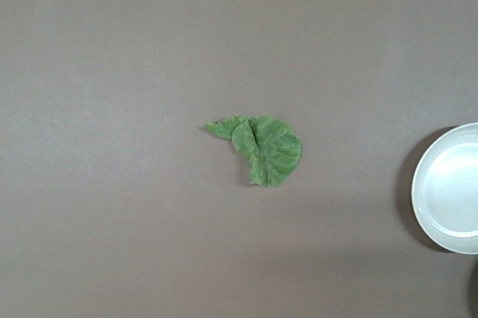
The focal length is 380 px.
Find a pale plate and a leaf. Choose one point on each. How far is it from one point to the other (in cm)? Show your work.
Pale plate: at (471, 185), depth: about 58.7 cm
Leaf: at (221, 128), depth: about 58.0 cm
Gap across the image: about 39.6 cm
Depth gap = 58.7 - 58.0 = 0.7 cm
Straight-line distance = sqrt(gap across the image^2 + depth gap^2) = sqrt(39.6^2 + 0.7^2) = 39.6 cm
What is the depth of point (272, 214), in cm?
60.0
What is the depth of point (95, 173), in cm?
59.2
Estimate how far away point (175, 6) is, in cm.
56.2
